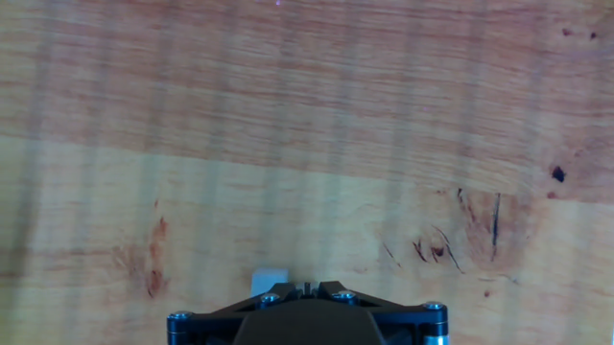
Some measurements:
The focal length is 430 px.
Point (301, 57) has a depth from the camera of 28.3 centimeters.
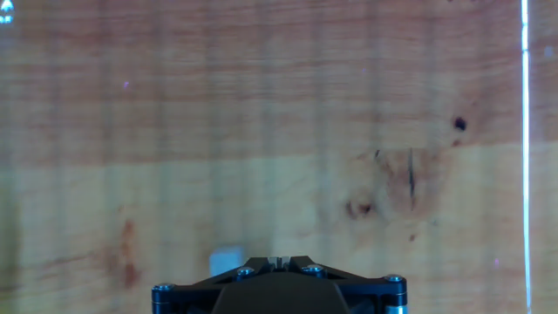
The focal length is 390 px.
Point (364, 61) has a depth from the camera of 29.0 centimeters.
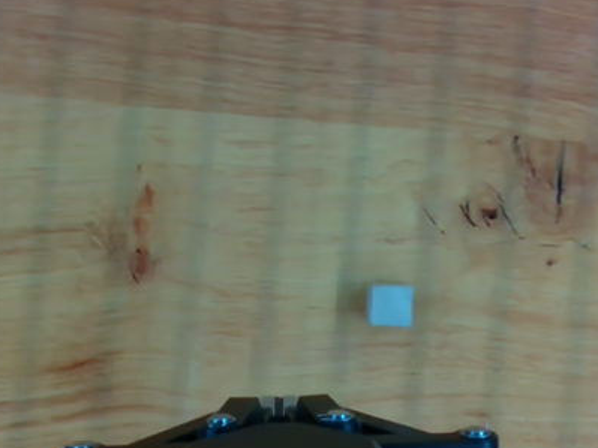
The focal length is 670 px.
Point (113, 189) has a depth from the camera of 35.1 centimeters.
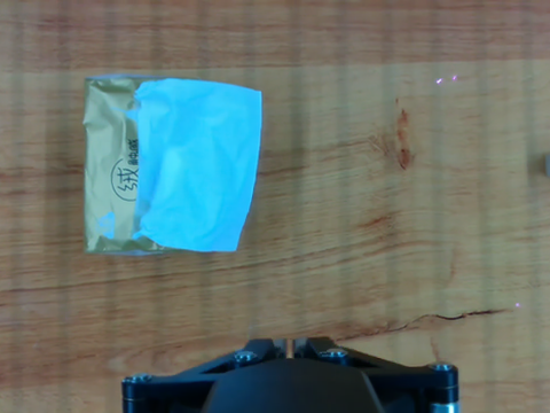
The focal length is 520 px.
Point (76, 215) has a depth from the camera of 45.0 centimeters.
